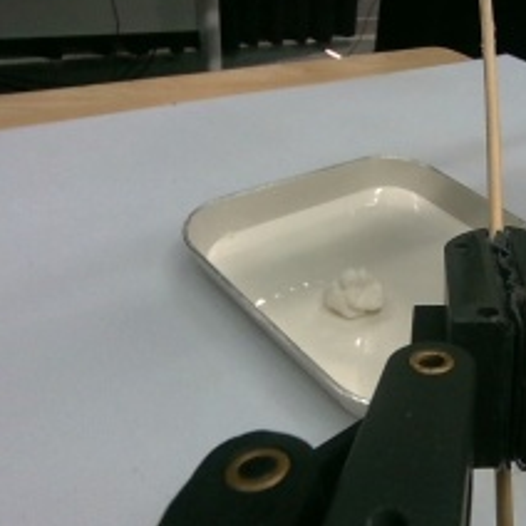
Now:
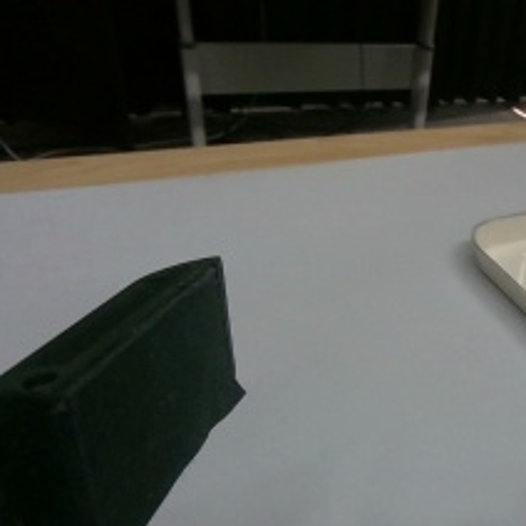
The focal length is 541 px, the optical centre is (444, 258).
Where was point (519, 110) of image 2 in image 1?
[332, 51]
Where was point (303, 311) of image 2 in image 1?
out of view
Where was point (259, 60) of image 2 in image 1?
out of view
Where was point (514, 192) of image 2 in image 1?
[271, 154]
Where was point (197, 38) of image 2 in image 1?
out of view
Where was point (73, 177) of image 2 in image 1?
out of view
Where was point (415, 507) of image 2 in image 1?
out of view
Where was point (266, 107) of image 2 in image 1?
[8, 59]
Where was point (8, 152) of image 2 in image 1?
out of view
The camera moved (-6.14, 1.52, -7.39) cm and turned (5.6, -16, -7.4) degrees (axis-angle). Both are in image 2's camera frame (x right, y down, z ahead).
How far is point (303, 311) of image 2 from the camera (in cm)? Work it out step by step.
In image 1: out of view, so can't triangulate
Estimated depth ≈ 28.5 cm
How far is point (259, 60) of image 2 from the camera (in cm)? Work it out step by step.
In image 1: out of view, so can't triangulate
Estimated depth ≈ 166.3 cm
